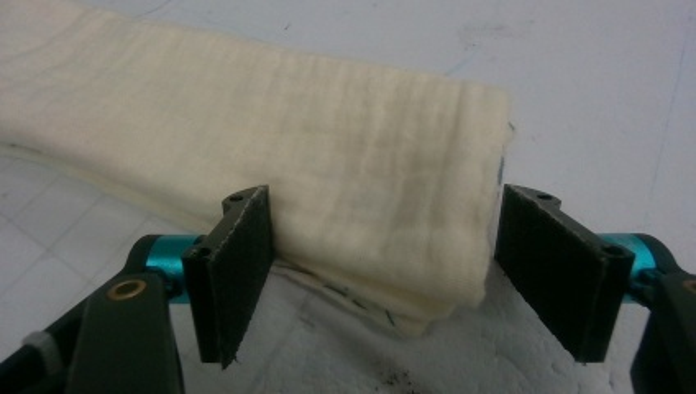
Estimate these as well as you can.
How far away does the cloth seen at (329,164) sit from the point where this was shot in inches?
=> approx. 3.8 in
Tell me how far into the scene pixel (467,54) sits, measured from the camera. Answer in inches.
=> approx. 5.6 in
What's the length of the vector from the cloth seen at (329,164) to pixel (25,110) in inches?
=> approx. 4.7 in
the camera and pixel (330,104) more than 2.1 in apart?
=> yes
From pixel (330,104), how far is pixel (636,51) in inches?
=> approx. 5.0 in
